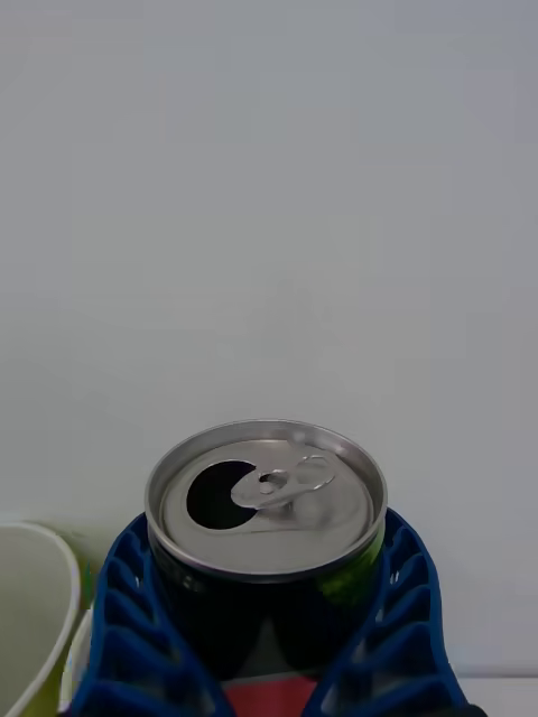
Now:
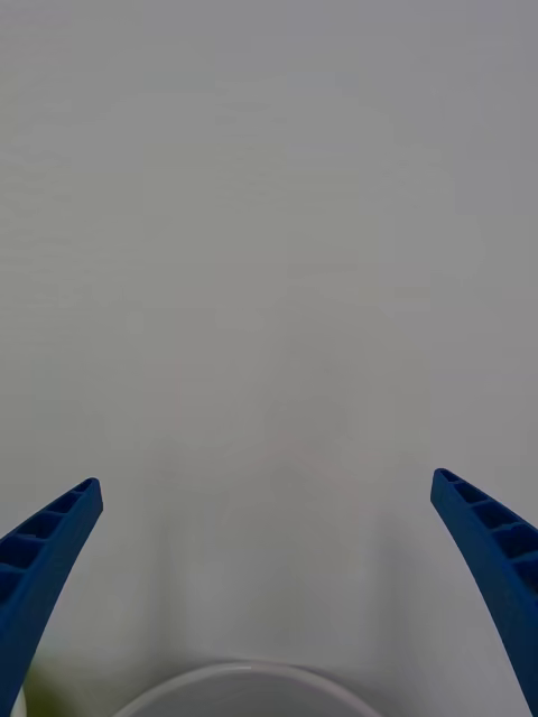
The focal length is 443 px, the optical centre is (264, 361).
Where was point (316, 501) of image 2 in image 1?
[266, 391]
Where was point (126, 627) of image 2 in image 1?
[143, 502]
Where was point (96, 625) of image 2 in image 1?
[121, 504]
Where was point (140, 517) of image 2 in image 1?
[143, 418]
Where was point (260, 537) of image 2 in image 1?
[230, 421]
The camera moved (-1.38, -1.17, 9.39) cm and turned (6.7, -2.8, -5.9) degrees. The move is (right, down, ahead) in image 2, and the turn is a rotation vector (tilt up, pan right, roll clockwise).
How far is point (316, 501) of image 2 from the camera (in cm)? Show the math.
In image 1: (266, 391)
Lens distortion: small
With the camera's turn undone = (266, 391) rotated by (-6.7, 2.8, 5.9) degrees = (282, 445)
Disparity in y = 445 - 501 = -56 px
Pixels from centre = 445 - 361 = 84 px
Depth = (focal length * move down - pixels from centre * move ahead) / disparity = (443 * (-1.17) - 84 * 9.39) / (-56) = (-518.31 - 788.76) / (-56) = -1307.07 / (-56) = 23.3 cm
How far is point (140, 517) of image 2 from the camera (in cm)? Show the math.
In image 1: (143, 418)
Lens distortion: small
With the camera's turn undone = (143, 418) rotated by (-6.7, 2.8, 5.9) degrees = (156, 459)
Disparity in y = 459 - 517 = -58 px
Pixels from centre = 459 - 361 = 98 px
Depth = (focal length * move down - pixels from centre * move ahead) / disparity = (443 * (-1.17) - 98 * 9.39) / (-58) = (-518.31 - 920.22) / (-58) = -1438.53 / (-58) = 24.8 cm
